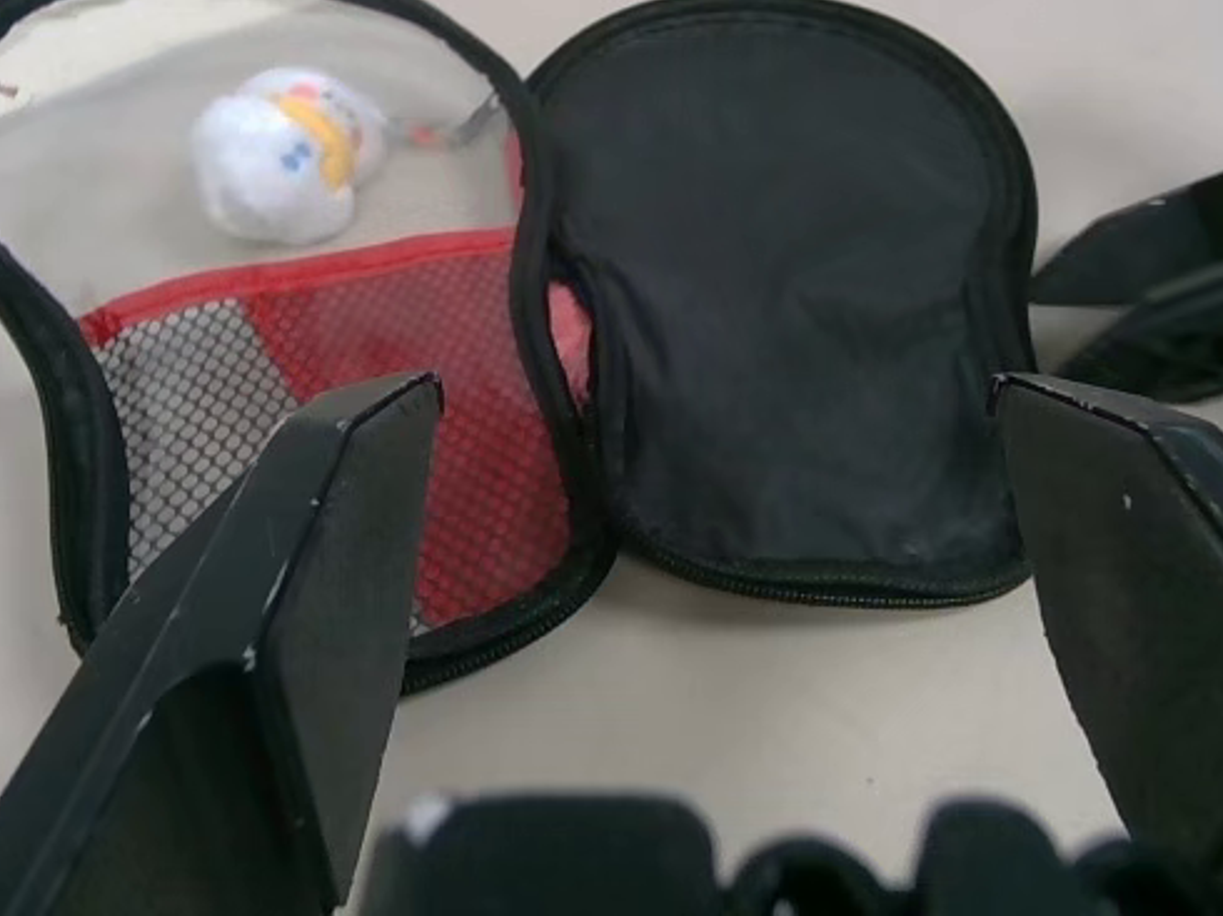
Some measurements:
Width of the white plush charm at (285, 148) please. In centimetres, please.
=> Roughly 6.6 cm.
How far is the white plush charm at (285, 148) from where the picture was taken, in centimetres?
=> Roughly 29.8 cm.
